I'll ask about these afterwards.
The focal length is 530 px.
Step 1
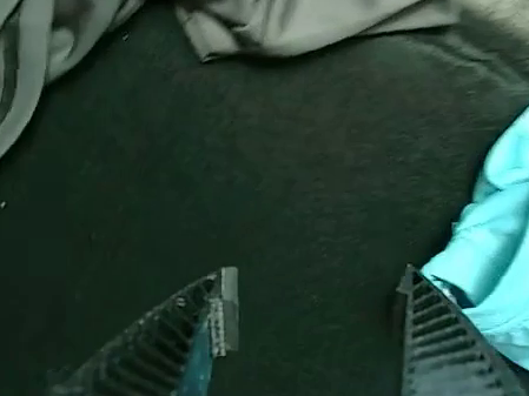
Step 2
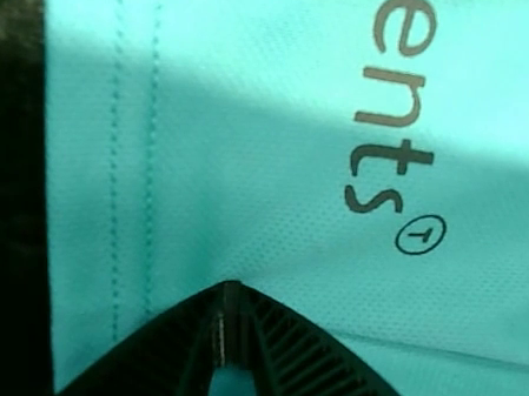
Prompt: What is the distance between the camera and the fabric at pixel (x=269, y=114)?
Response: Approximately 12.0 centimetres.

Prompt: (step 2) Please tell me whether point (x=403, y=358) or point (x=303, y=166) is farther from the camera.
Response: Point (x=403, y=358).

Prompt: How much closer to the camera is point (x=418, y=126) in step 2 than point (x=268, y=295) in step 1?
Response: 13.5 centimetres.

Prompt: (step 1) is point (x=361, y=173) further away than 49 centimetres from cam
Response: No.

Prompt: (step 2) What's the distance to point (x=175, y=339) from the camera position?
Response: Approximately 10.6 centimetres.

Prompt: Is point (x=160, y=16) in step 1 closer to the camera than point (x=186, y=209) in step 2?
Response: No.

